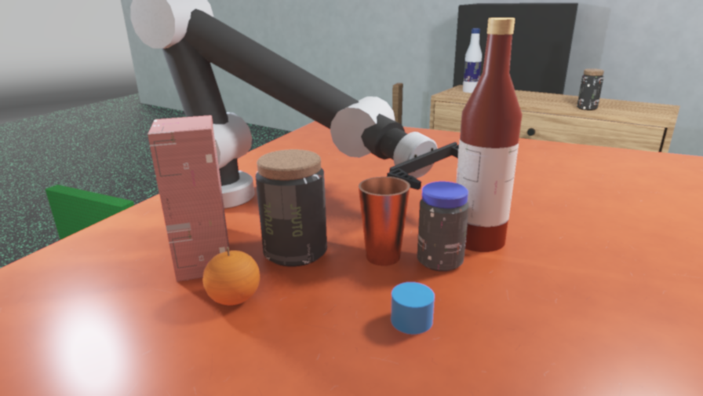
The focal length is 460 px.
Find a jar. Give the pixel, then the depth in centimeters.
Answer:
(292, 207), 57.7 centimeters

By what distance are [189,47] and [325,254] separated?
385 millimetres

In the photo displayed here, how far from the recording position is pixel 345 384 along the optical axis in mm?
428

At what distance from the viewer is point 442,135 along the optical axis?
1185 millimetres

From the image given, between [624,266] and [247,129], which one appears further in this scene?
[247,129]

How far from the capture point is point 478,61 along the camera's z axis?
5.758 ft

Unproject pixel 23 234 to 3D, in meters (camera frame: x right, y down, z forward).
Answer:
(-1.602, 0.178, 2.271)

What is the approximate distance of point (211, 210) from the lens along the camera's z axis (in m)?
0.564

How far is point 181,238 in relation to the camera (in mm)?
568

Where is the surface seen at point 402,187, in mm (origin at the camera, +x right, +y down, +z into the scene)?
(68, -14, 611)

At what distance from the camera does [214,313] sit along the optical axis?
0.528 m

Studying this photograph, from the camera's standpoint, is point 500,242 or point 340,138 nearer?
point 500,242

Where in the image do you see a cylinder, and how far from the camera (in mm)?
(412, 308), 477 mm

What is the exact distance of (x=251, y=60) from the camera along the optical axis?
72.5 cm

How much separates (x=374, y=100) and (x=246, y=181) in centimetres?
26.2

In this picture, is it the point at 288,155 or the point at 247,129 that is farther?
the point at 247,129

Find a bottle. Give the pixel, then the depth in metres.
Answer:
(490,144), 0.584 metres

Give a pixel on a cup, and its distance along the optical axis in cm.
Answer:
[384, 218], 58.0 cm

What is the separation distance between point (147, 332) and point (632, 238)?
65.7 cm

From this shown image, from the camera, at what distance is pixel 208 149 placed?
536mm

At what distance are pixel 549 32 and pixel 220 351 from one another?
2.246 m
